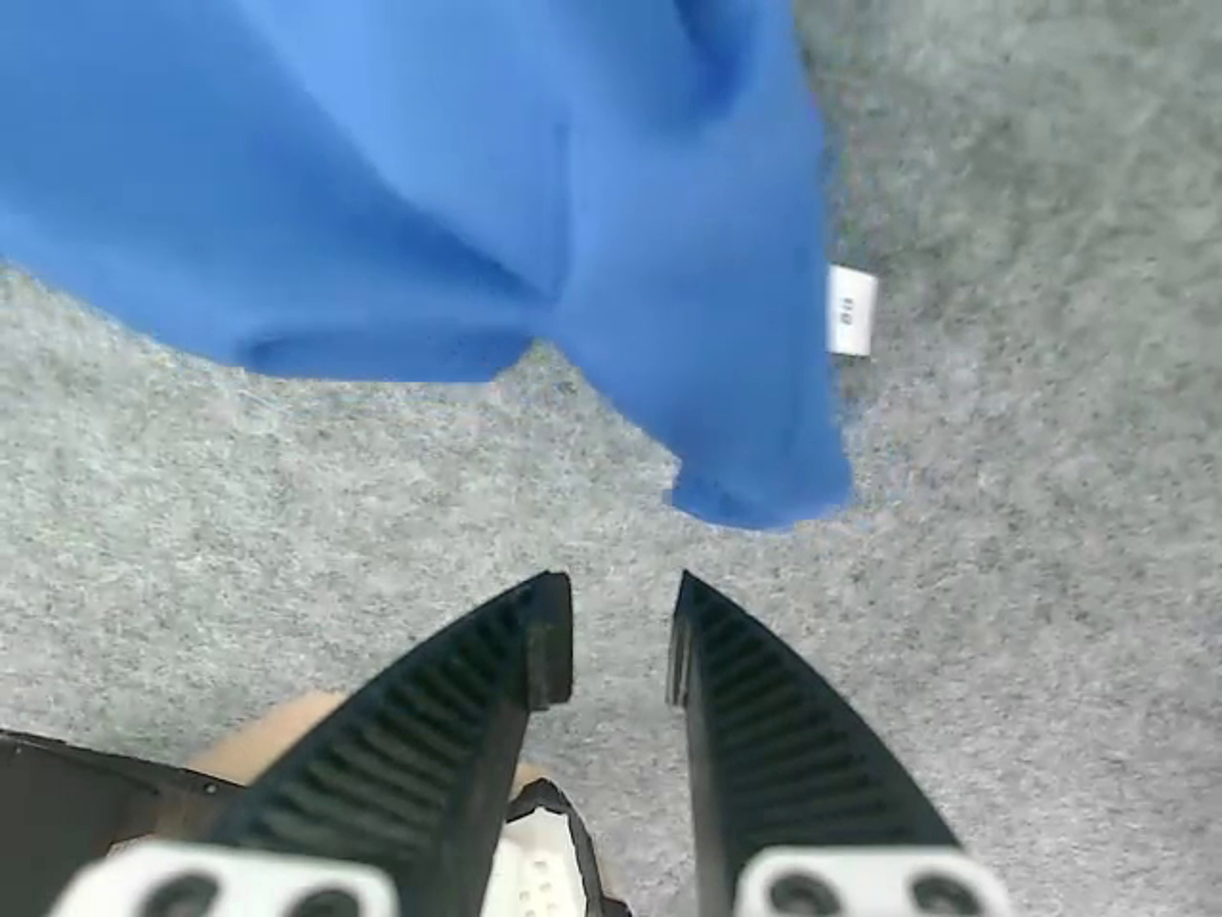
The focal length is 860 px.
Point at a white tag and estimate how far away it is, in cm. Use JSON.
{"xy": [852, 310], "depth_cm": 17.4}
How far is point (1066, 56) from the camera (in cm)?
14.7
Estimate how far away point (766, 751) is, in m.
0.095
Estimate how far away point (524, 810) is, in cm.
26.9
